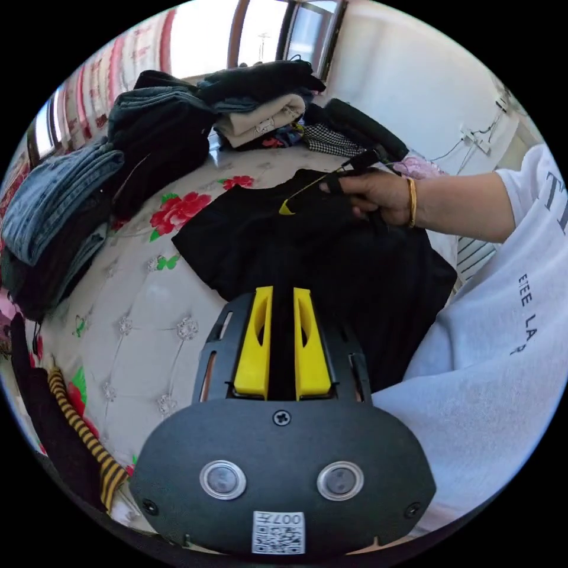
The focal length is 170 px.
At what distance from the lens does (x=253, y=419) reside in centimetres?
4.4

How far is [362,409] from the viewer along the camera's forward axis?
0.047 metres

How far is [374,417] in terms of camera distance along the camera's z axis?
0.144ft

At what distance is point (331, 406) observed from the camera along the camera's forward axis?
4.8 cm

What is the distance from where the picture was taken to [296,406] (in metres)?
0.049

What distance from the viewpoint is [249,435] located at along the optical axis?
40 millimetres

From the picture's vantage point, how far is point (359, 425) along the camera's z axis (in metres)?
0.042

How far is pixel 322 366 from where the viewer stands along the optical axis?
0.229ft

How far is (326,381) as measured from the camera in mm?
64
